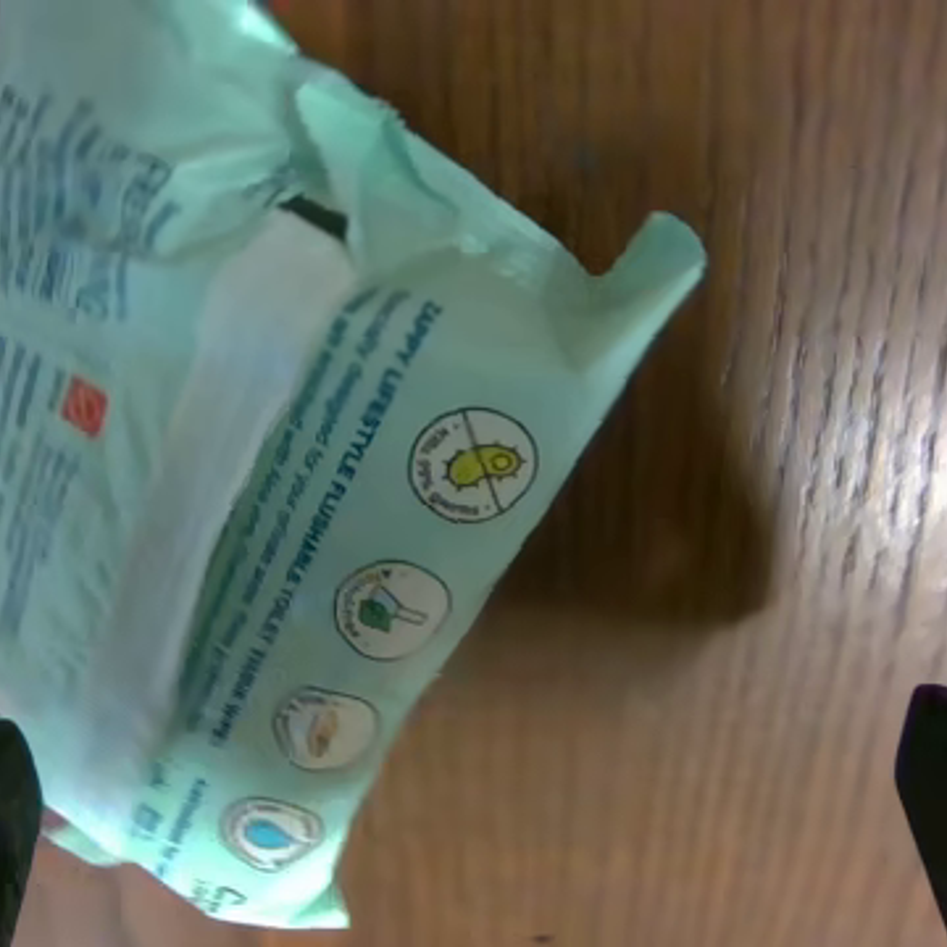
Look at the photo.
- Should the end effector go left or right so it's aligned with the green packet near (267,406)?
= left
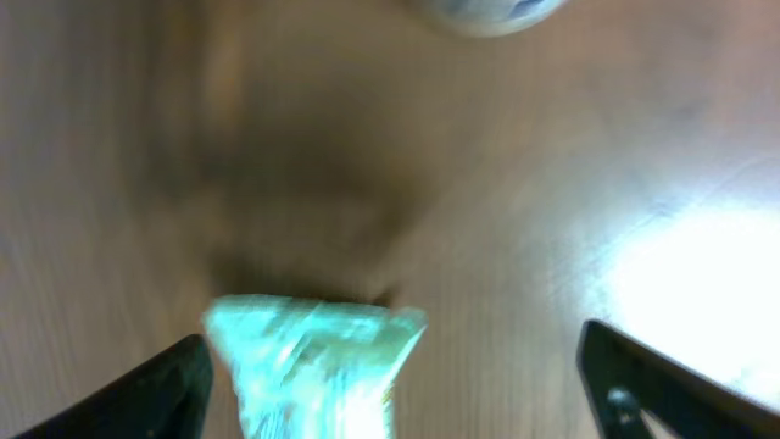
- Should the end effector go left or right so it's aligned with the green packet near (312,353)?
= left
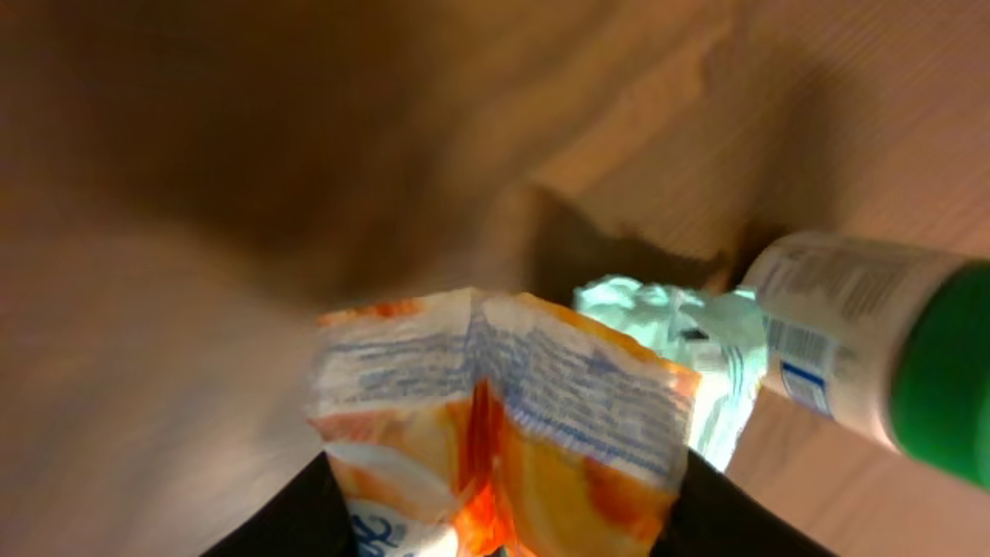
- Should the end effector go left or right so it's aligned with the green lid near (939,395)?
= right
